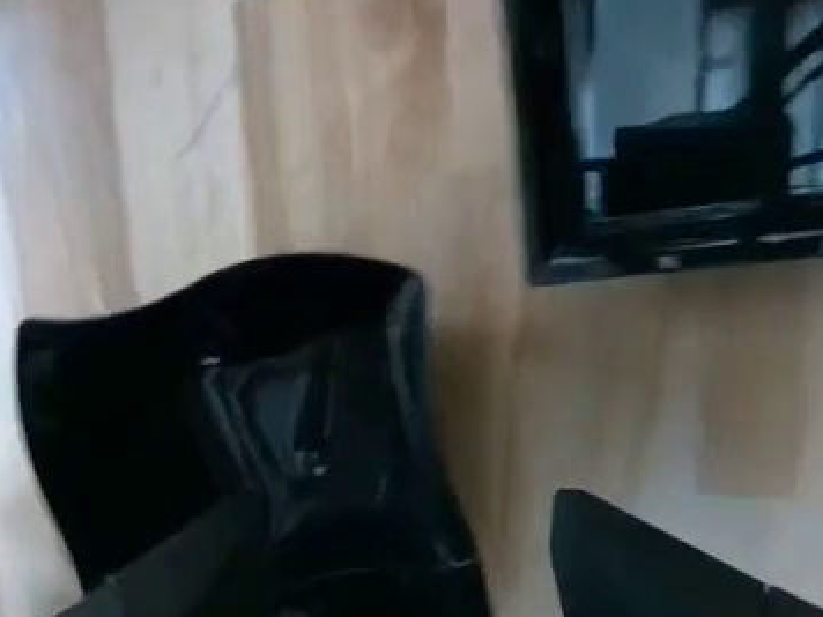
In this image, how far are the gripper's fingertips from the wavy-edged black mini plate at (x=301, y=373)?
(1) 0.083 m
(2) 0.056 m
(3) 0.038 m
(3) 0.038 m
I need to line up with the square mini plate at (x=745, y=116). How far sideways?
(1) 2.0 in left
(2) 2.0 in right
(2) 2.0 in right
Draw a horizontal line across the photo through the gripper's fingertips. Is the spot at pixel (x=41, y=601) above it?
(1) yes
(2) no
(2) no
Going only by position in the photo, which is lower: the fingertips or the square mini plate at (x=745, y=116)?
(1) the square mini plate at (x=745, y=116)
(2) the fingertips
(2) the fingertips
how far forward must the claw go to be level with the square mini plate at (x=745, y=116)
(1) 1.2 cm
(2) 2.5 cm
(2) 2.5 cm
